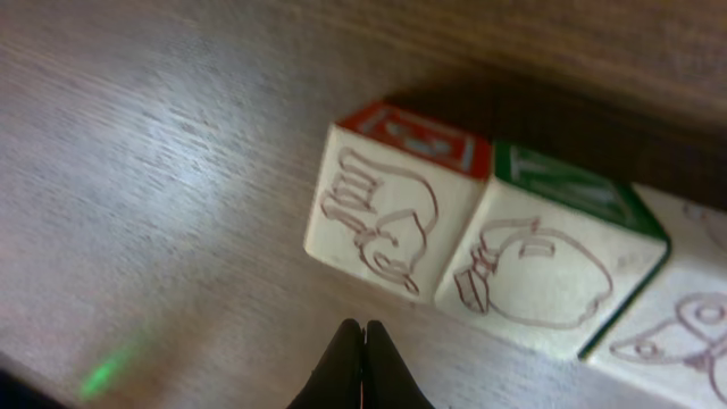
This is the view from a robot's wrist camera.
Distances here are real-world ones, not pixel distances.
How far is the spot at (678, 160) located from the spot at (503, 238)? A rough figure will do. Approx. 0.05 metres.
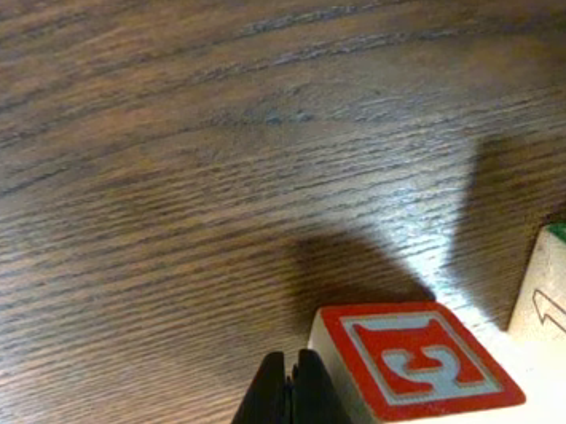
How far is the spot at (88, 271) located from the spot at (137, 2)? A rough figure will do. Approx. 0.04 metres.
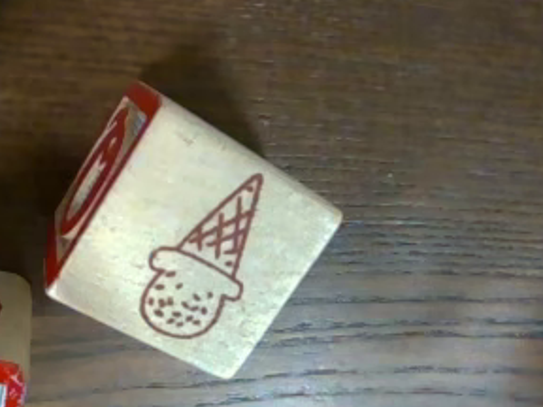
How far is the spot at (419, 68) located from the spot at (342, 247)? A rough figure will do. Approx. 0.04 metres.
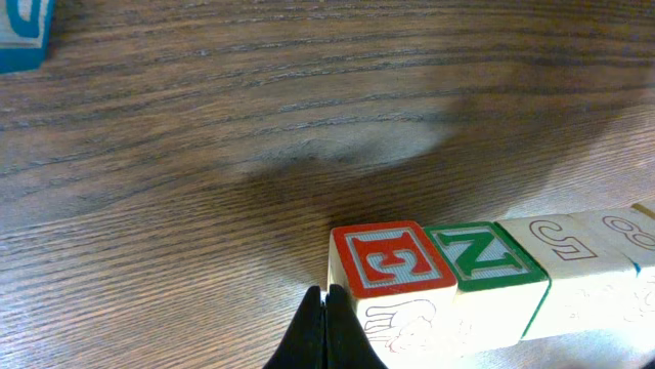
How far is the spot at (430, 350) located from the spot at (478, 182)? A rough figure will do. Approx. 0.07 metres.
